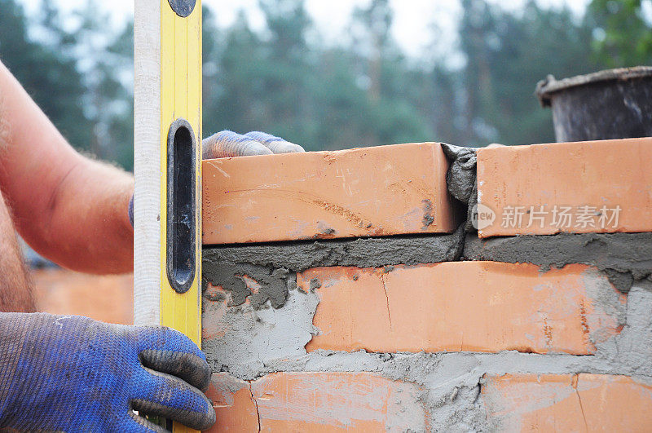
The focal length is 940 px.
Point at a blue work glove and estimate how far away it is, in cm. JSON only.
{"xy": [238, 148], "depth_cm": 79.7}
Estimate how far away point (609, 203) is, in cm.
69.7
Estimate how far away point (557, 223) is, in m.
0.71
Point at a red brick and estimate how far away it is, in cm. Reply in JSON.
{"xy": [460, 308], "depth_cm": 71.9}
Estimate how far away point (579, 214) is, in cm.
70.2
